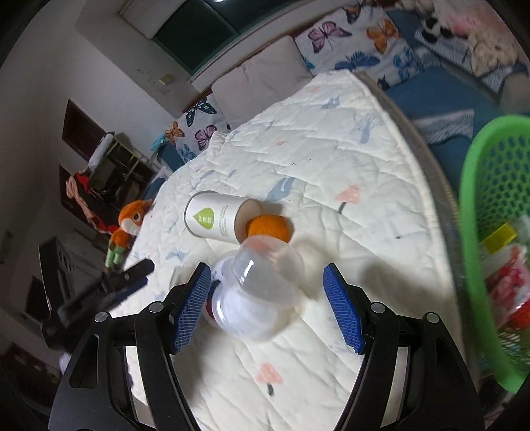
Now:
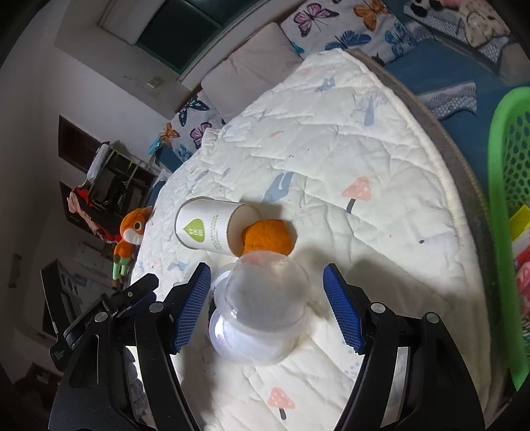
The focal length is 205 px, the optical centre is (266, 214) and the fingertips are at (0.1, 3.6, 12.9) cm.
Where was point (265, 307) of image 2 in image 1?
[262, 286]
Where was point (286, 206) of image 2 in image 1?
[286, 205]
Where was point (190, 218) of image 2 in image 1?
[201, 207]
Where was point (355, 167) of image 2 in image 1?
[348, 177]
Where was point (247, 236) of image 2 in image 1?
[251, 226]
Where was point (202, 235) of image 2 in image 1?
[211, 223]
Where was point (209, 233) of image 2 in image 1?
[218, 220]
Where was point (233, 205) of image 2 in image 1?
[241, 199]
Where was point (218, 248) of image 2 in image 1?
[224, 235]
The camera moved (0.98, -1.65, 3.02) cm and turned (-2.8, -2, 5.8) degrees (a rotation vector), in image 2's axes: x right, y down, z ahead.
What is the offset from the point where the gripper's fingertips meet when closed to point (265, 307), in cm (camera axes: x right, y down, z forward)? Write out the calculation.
In image 1: (262, 286)
Lens distortion: too large to triangulate
Depth by eye ≈ 11.6 cm
Right of the camera ≈ -0.1 cm
Down from the camera ≈ 5.7 cm
Offset = (right, down, depth) - fingertips = (-0.1, 5.7, 11.6) - (0.1, 3.6, 12.9) = (-0.2, 2.1, -1.3) cm
Is that point where the fingertips would close? maybe
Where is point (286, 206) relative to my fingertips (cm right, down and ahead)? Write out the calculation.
In image 1: (286, 205)
Lens distortion: small
Without the rotation = (286, 205) rotated by (2.8, 2, -5.8) degrees = (292, 193)
Parallax in y = 193 - 206 = -13 px
Pixels from centre = 193 - 214 = -21 px
Depth = (focal length · move down - pixels from centre · move ahead) / parallax = (205 · (-1.65) - (-21) · 3.02) / (-13) = (-338.25 - (-63.42)) / (-13) = -274.83 / (-13) = 21.1 cm
Right of the camera = (x - centre x) · depth / focal length = (286 - 266) · 21.1 / 205 = 2.1 cm
Down from the camera = (y - centre y) · depth / focal length = (206 - 214) · 21.1 / 205 = -0.8 cm
Offset = (right, down, depth) - fingertips = (2.1, -0.8, 21.1) - (0.1, 3.6, 12.9) = (2.0, -4.4, 8.2) cm
Is that point where the fingertips would close? no
